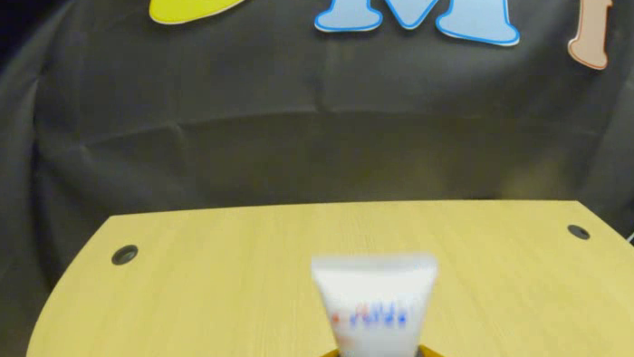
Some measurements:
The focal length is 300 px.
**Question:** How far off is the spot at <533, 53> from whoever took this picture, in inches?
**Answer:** 16.2 in

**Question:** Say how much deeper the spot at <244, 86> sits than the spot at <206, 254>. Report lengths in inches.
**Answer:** 4.2 in

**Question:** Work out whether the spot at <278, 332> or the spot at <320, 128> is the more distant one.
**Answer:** The spot at <320, 128>

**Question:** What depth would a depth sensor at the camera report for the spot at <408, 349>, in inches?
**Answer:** 3.5 in

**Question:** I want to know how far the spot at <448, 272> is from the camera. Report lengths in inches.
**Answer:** 13.5 in

